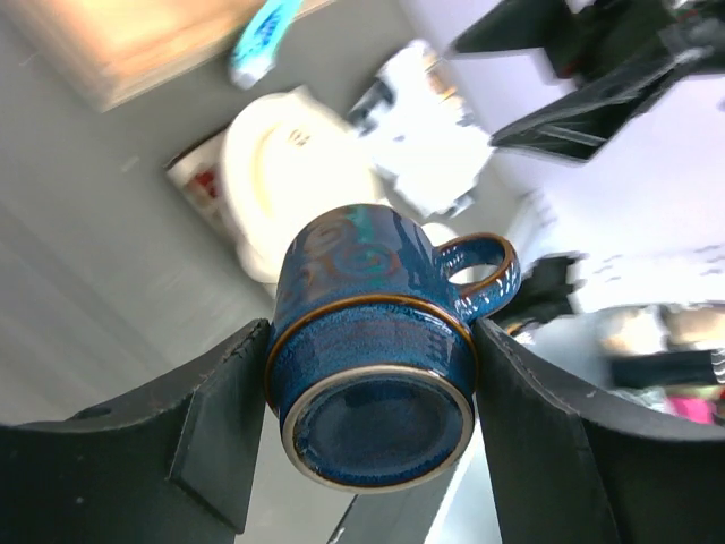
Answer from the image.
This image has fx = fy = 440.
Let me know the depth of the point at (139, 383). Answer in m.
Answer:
0.364 m.
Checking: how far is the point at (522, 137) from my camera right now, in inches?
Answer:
12.1 in.
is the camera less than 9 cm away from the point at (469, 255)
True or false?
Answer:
False.
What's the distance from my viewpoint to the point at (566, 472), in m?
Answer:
0.071 m.
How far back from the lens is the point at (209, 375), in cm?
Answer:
9.5 cm.
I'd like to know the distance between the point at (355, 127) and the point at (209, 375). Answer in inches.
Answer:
20.9 in.
